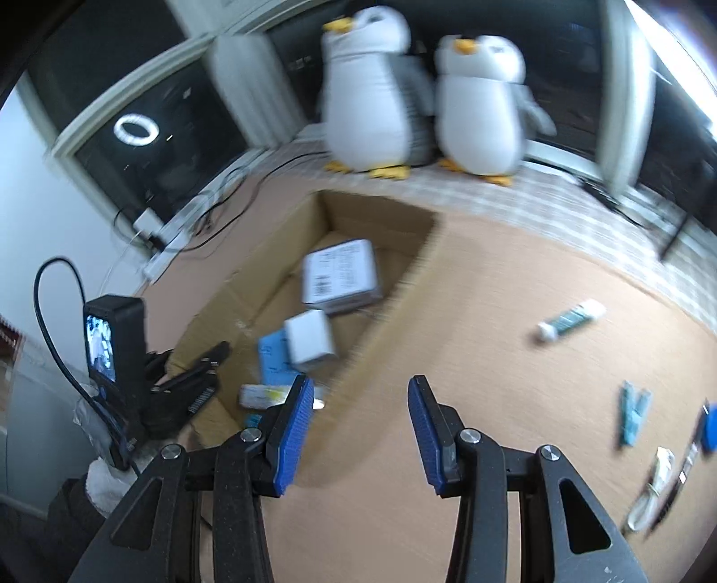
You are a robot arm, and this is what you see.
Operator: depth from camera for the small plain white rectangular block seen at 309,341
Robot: roughly 241 millimetres
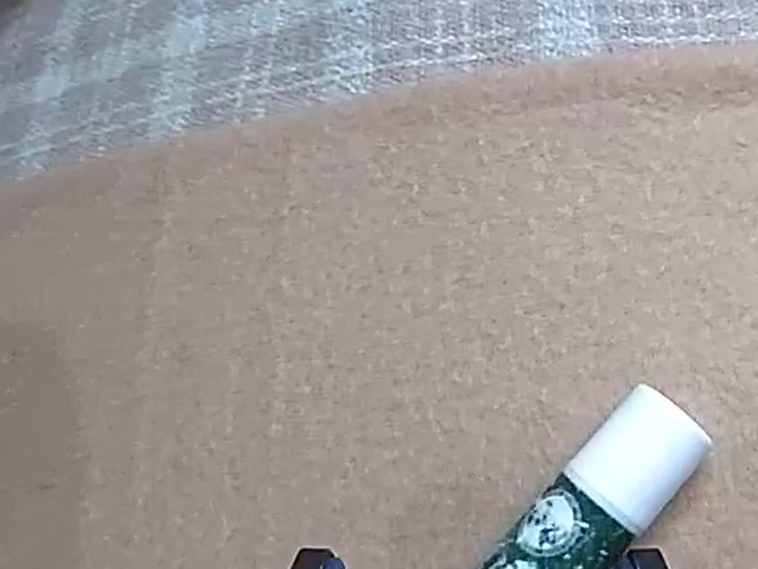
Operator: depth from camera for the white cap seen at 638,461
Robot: roughly 118 millimetres
